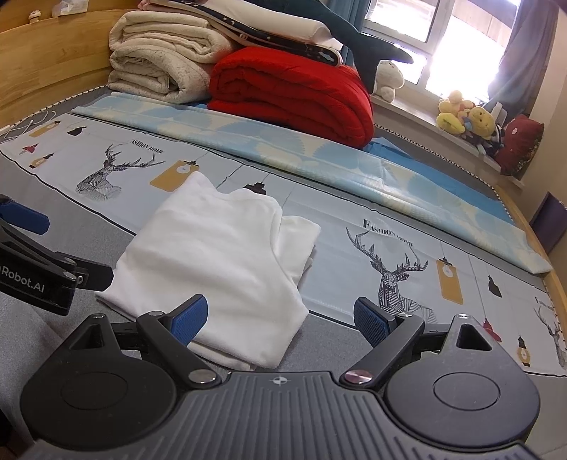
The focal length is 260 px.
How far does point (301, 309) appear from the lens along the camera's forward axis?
0.29 meters

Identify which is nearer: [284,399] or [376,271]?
[284,399]

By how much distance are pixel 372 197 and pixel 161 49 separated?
2.973 ft

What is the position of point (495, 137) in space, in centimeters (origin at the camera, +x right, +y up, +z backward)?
(118.4, 55.4, -102.0)

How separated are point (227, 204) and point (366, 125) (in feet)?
1.92

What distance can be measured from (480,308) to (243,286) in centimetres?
48.4

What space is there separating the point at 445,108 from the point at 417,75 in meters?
0.78

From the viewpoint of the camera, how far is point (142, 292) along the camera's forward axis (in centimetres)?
29.0

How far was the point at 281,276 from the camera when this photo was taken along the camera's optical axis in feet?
1.04

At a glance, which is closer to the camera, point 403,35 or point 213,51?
point 213,51

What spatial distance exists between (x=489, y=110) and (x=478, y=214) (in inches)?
44.08

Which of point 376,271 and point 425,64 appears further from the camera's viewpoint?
point 425,64

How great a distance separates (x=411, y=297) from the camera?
1.347ft

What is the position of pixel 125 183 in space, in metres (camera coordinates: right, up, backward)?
(-0.313, 0.109, -0.462)

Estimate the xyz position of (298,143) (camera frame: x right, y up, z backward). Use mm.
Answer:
(53, 280, -752)

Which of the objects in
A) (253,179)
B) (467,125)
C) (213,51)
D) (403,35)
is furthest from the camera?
(403,35)

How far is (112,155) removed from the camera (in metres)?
0.53

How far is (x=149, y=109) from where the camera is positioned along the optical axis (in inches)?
30.35

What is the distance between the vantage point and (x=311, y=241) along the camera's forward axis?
378 mm

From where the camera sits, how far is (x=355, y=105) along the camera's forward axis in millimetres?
718

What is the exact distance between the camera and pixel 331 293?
0.38 m

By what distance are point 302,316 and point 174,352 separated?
0.23 metres

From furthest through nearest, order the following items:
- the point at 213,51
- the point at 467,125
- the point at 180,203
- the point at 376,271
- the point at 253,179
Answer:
the point at 467,125 > the point at 213,51 > the point at 253,179 > the point at 376,271 > the point at 180,203
